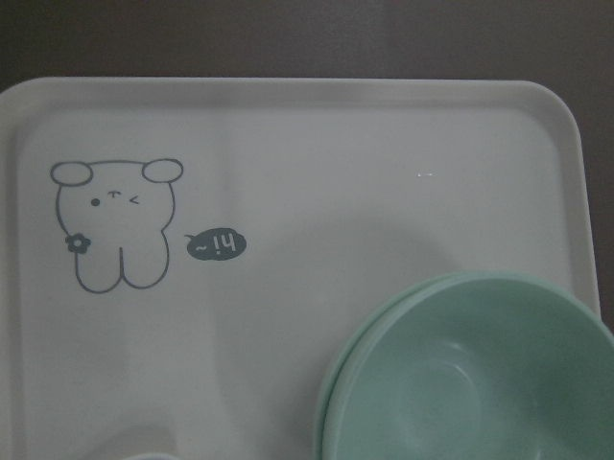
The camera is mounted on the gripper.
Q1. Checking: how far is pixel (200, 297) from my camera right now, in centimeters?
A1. 21.8 centimeters

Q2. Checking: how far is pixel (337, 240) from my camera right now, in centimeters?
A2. 23.3 centimeters

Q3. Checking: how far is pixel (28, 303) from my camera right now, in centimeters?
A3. 20.3 centimeters

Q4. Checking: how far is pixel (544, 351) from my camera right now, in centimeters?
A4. 21.1 centimeters

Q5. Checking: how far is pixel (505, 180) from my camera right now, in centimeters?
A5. 25.4 centimeters

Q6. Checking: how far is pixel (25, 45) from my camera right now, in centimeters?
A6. 21.4 centimeters

